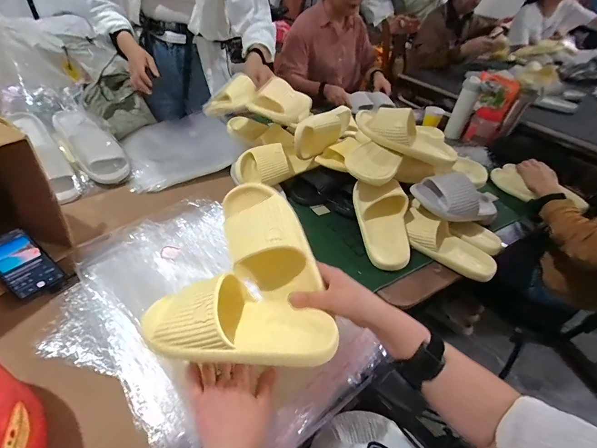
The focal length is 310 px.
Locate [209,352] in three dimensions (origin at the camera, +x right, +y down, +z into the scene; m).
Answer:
(-0.106, 0.153, 0.369)

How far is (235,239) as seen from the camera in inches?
17.61

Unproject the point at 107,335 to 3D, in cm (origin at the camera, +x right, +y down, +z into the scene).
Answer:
(-29.4, 17.2, 47.7)

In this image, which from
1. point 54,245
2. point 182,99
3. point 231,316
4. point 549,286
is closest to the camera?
point 231,316

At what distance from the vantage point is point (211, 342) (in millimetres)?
369

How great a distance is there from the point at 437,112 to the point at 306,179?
2.973 feet

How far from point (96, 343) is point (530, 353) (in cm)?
156.7

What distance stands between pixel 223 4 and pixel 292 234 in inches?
39.09

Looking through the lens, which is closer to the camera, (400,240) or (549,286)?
(400,240)

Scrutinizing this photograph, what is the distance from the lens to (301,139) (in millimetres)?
768

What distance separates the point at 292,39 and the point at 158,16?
0.726 meters

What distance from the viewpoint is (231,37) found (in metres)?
1.168

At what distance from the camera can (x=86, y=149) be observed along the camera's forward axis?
2.642 feet

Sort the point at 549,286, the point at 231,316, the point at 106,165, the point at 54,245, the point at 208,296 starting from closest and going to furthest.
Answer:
the point at 208,296 < the point at 231,316 < the point at 54,245 < the point at 106,165 < the point at 549,286

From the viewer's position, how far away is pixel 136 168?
0.857m

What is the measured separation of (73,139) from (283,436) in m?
0.854

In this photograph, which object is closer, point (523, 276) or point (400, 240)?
point (400, 240)

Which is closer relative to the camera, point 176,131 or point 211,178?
point 211,178

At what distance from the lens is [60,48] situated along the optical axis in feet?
6.790

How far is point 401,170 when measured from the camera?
31.23 inches

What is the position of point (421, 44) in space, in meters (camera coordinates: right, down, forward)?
(0.843, -1.228, 2.115)

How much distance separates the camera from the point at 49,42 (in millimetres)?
2020

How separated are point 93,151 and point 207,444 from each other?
0.762 metres
